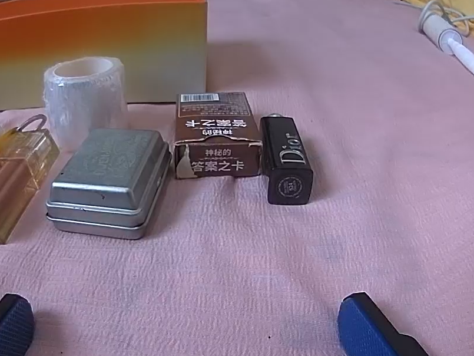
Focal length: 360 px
**Say right or left: which way should the dull metal tin seen at (x=107, y=185) move to be centred horizontally in this photo?**
right

**Measured against the black lipstick, does the dull metal tin seen at (x=107, y=185) sit left or right in the frame?**
left

**Seen in the photo, is the brown card box seen at (x=216, y=135) positioned left or right of the dull metal tin seen at (x=107, y=185)?**
right

**Is the 90 millimeters opening of the gripper too small for the dull metal tin seen at (x=107, y=185)?**
no

